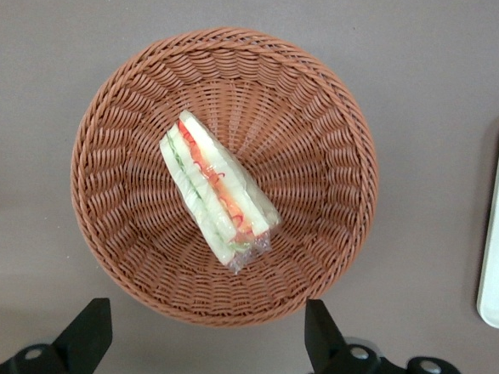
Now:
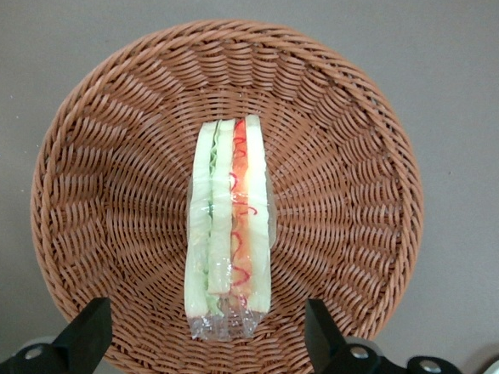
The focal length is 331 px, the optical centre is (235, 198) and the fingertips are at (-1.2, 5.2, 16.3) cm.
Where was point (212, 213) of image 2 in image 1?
[200, 195]
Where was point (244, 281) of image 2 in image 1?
[241, 221]
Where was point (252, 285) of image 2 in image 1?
[247, 219]
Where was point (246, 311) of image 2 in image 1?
[256, 238]
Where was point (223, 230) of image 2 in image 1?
[211, 200]
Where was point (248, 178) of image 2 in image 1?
[205, 156]
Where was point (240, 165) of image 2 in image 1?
[195, 152]
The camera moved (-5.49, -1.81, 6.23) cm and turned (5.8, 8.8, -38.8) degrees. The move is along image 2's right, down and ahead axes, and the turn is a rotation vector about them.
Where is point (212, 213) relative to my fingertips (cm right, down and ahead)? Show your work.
Same point in image 1: (200, 195)
Lens distortion: small
Without the rotation = (200, 195) rotated by (-5.8, -8.8, 38.8) degrees = (150, 188)
Parallax in x = 150 - 212 = -62 px
Pixels from centre = 150 - 235 = -85 px
Depth = (focal length × move right - pixels from centre × move ahead) / parallax = (331 × (-5.49) - (-85) × 6.23) / (-62) = (-1817.19 - (-529.55)) / (-62) = -1287.64 / (-62) = 20.8 cm
Right of the camera = (x - centre x) × depth / focal length = (212 - 235) × 20.8 / 331 = -1.4 cm
Down from the camera = (y - centre y) × depth / focal length = (213 - 198) × 20.8 / 331 = 0.9 cm
From the fingertips = (right, down, depth) - fingertips = (-1.4, 0.9, 20.8) - (-1.2, 5.2, 16.3) = (-0.2, -4.3, 4.5) cm
Would closing now pinch that exact spot? no
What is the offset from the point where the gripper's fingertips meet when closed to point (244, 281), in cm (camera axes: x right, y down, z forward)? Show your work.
Same point in image 1: (241, 221)
Lens distortion: small
Without the rotation = (241, 221) rotated by (-5.8, -8.8, 38.8) degrees = (166, 235)
Parallax in x = 166 - 244 = -78 px
Pixels from centre = 166 - 235 = -69 px
Depth = (focal length × move right - pixels from centre × move ahead) / parallax = (331 × (-5.49) - (-69) × 6.23) / (-78) = (-1817.19 - (-429.87)) / (-78) = -1387.32 / (-78) = 17.8 cm
Right of the camera = (x - centre x) × depth / focal length = (244 - 235) × 17.8 / 331 = 0.5 cm
Down from the camera = (y - centre y) × depth / focal length = (281 - 198) × 17.8 / 331 = 4.5 cm
From the fingertips = (right, down, depth) - fingertips = (0.5, 4.5, 17.8) - (-1.2, 5.2, 16.3) = (1.7, -0.7, 1.5) cm
Would closing now pinch that exact spot? no
